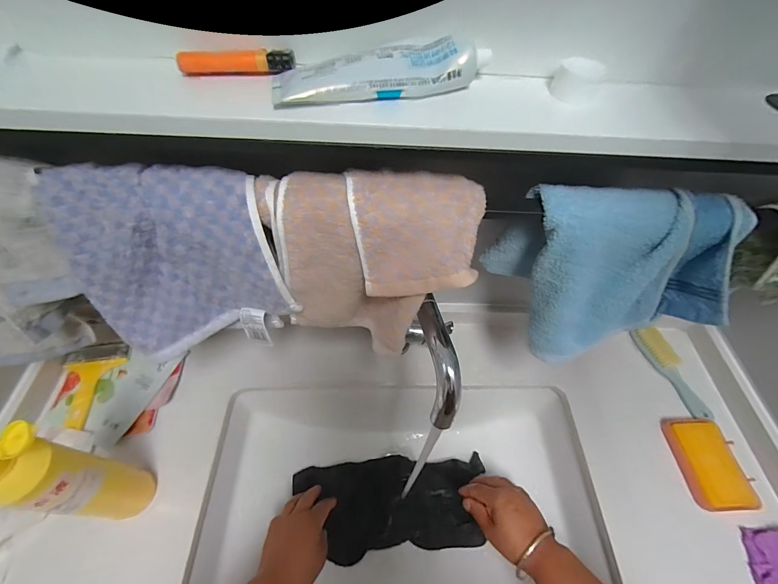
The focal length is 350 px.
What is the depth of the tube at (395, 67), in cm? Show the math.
Opposite edges: (271, 92), (491, 58)
Physical span ≈ 15.8 cm
Span in pixels = √((491 - 271)² + (92 - 58)²) = 223 px
Depth = focal length · physical span / span in pixels = 350 · 15.8 / 223 = 24.8 cm
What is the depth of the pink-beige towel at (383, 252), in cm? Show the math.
Opposite edges: (257, 208), (486, 208)
Physical span ≈ 21.5 cm
Span in pixels = 486 - 257 = 229 px
Depth = focal length · physical span / span in pixels = 350 · 21.5 / 229 = 32.9 cm
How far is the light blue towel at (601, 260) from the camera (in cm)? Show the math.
Opposite edges: (479, 260), (730, 271)
Physical span ≈ 24.9 cm
Span in pixels = √((730 - 479)² + (271 - 260)²) = 251 px
Depth = focal length · physical span / span in pixels = 350 · 24.9 / 251 = 34.7 cm
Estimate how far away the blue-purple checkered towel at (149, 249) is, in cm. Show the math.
Opposite edges: (36, 177), (296, 312)
Physical span ≈ 26.7 cm
Span in pixels = √((296 - 36)² + (312 - 177)²) = 293 px
Depth = focal length · physical span / span in pixels = 350 · 26.7 / 293 = 31.9 cm
